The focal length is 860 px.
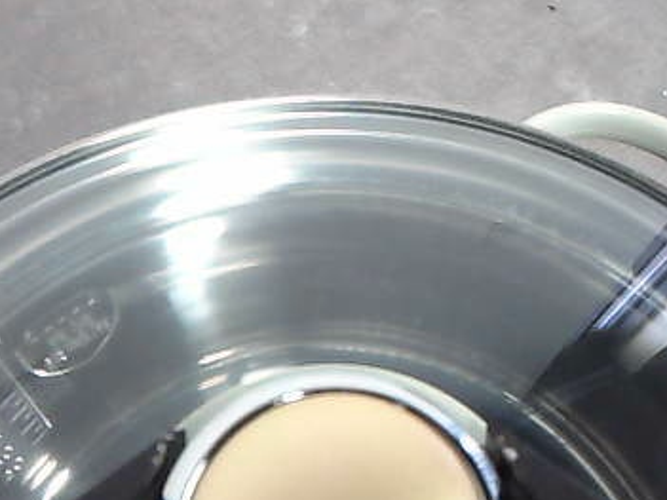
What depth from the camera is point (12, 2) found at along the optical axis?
1.408ft

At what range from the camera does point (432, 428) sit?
11.5 centimetres

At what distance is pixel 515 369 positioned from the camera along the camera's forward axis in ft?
0.646

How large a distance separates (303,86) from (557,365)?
0.805ft

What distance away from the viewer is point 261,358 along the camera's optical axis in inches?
8.23

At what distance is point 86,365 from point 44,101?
229 millimetres

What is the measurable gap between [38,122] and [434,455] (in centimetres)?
32.3

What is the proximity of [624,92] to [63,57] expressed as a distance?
260 millimetres

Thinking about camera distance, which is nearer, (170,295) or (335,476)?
(335,476)

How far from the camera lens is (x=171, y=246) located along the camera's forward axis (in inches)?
7.97

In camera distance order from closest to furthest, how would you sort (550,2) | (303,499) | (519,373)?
1. (303,499)
2. (519,373)
3. (550,2)

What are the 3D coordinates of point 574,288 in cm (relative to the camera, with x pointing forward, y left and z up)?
(18.6, -5.2, -0.8)

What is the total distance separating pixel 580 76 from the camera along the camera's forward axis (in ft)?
1.320

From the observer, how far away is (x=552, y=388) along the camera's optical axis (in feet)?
0.632

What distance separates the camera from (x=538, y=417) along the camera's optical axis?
200 mm

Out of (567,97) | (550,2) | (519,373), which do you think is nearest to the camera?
(519,373)

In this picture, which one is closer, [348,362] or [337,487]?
[337,487]

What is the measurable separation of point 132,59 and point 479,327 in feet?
0.869

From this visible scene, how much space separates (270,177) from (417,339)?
0.053m

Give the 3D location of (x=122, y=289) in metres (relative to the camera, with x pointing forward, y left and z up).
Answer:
(0.200, 0.049, -0.009)

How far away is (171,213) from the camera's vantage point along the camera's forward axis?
7.93 inches

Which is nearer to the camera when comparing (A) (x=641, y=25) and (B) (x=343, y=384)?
(B) (x=343, y=384)

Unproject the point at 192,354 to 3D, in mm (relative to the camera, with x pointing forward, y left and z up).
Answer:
(208, 34, -25)
